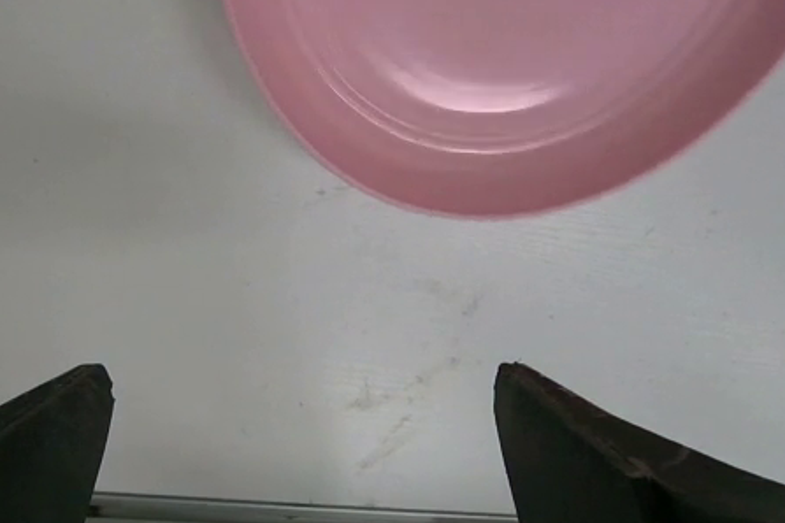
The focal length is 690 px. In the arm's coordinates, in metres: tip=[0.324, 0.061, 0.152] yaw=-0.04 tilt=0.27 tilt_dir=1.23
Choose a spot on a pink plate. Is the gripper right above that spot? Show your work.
Pink plate: pixel (485, 42)
Spot straight below the gripper: (279, 131)
Gap right in the picture ≈ 0.075 m
Gap up in the picture ≈ 0.031 m
Picture right, in the arm's axes = (cos(yaw), sin(yaw)) = (cos(-0.04), sin(-0.04)) = (0.999, -0.040)
Picture up, in the arm's axes = (-sin(yaw), cos(yaw)) = (0.040, 0.999)
Move = gap right · picture right + gap up · picture up = 0.075 · (0.999, -0.040) + 0.031 · (0.040, 0.999) = (0.076, 0.028) m
New position = tip + move = (0.324, 0.061) + (0.076, 0.028) = (0.400, 0.089) m
Distance to move = √(0.076² + 0.028²) = 0.081 m
Lined up (within 0.02 m)? 0.081 ≥ 0.02, so no
